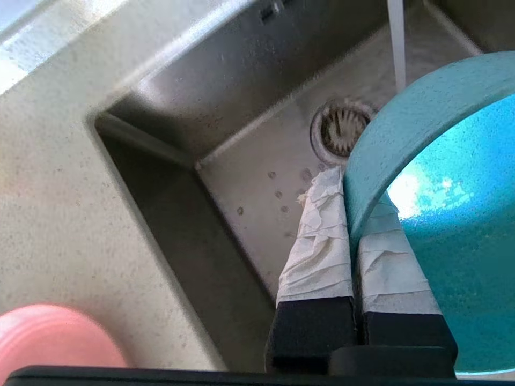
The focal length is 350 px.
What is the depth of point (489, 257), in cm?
15.3
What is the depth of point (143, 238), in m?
0.335
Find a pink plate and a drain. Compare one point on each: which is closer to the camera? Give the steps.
Pink plate: pixel (35, 338), depth ≈ 32.1 cm
Drain: pixel (340, 128), depth ≈ 53.6 cm
Comparison: 32.1 < 53.6
Closer to the camera: pink plate
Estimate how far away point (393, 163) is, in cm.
9.0
